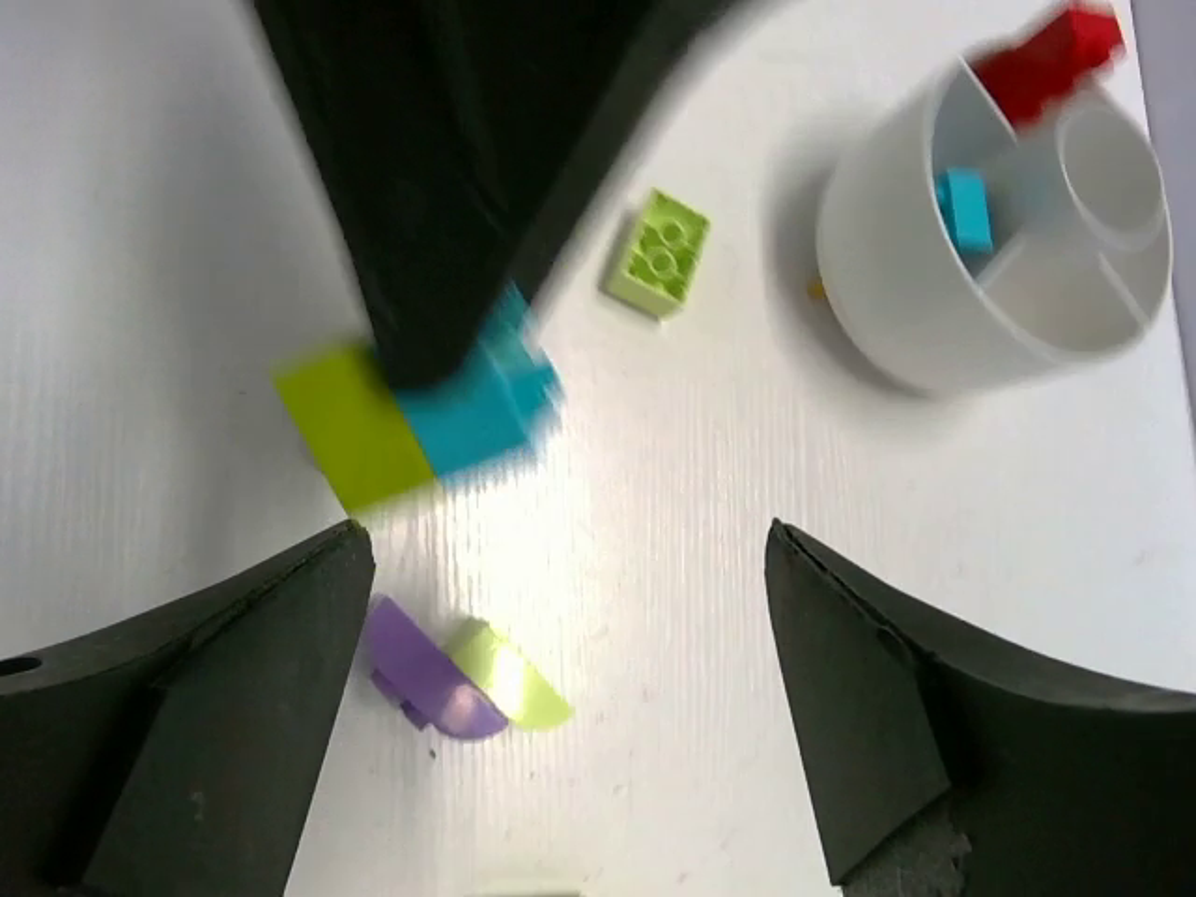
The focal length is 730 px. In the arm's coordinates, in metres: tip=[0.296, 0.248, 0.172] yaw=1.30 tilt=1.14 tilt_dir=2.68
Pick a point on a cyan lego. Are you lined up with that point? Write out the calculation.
Cyan lego: at (961, 191)
Going straight down, the gripper lands at: (437, 576)
Offset right in the picture ≈ 0.189 m
Offset up in the picture ≈ 0.157 m
Picture right, in the arm's axes = (cos(yaw), sin(yaw)) = (cos(1.30), sin(1.30)) = (0.267, 0.964)
Picture up, in the arm's axes = (-sin(yaw), cos(yaw)) = (-0.964, 0.267)
Move = offset right × picture right + offset up × picture up = 0.189 × (0.267, 0.964) + 0.157 × (-0.964, 0.267) = (-0.101, 0.224) m
Target = tip + move = (0.296, 0.248) + (-0.101, 0.224) = (0.195, 0.472) m
Distance to move = √((-0.101)² + 0.224²) = 0.246 m
Lined up (within 0.02 m)? 0.246 ≥ 0.02, so no
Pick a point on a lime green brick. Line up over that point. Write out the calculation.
Lime green brick: at (658, 260)
Going straight down, the gripper lands at: (437, 576)
Offset right in the picture ≈ 0.087 m
Offset up in the picture ≈ 0.142 m
Picture right, in the arm's axes = (cos(yaw), sin(yaw)) = (cos(1.30), sin(1.30)) = (0.267, 0.964)
Picture up, in the arm's axes = (-sin(yaw), cos(yaw)) = (-0.964, 0.267)
Move = offset right × picture right + offset up × picture up = 0.087 × (0.267, 0.964) + 0.142 × (-0.964, 0.267) = (-0.114, 0.122) m
Target = tip + move = (0.296, 0.248) + (-0.114, 0.122) = (0.182, 0.370) m
Distance to move = √((-0.114)² + 0.122²) = 0.167 m
Lined up before the move (within 0.02 m)? 0.167 ≥ 0.02, so no
